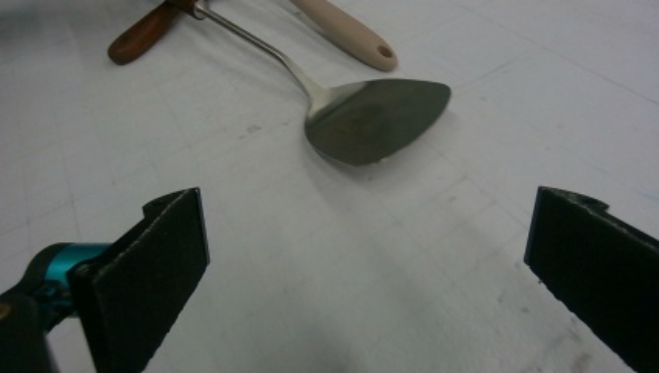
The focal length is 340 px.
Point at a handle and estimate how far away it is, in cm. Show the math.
Location: (145, 33)
Endpoints: (137, 24), (153, 44)
Span in pixels = √((153 - 137)² + (44 - 24)²) = 26 px
Physical span ≈ 2.1 cm
Distance from the camera = focal length · physical span / span in pixels = 340 · 2.1 / 26 = 27.5 cm
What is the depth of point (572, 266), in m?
0.078
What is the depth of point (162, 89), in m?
0.249
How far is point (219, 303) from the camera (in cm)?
15.1
